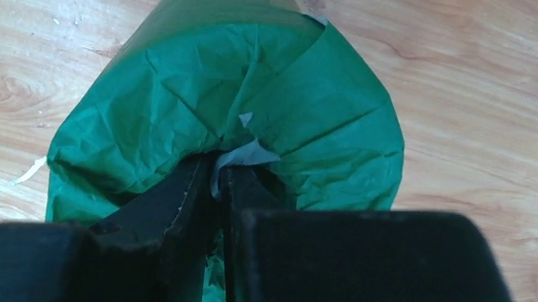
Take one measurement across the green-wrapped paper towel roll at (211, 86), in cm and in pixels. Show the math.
Physical span ≈ 8.1 cm
Opposite edges: (85, 93), (379, 79)
Span in pixels = sqrt((379 - 85)^2 + (93 - 79)^2) = 294 px
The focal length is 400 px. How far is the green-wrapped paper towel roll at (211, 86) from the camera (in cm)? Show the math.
Depth = focal length * physical span / span in pixels = 400 * 8.1 / 294 = 11.0 cm
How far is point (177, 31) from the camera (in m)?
0.105
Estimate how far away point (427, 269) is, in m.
0.031
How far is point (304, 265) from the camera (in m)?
0.031
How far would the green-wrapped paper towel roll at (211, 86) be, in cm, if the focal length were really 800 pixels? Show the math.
Depth = focal length * physical span / span in pixels = 800 * 8.1 / 294 = 22.0 cm
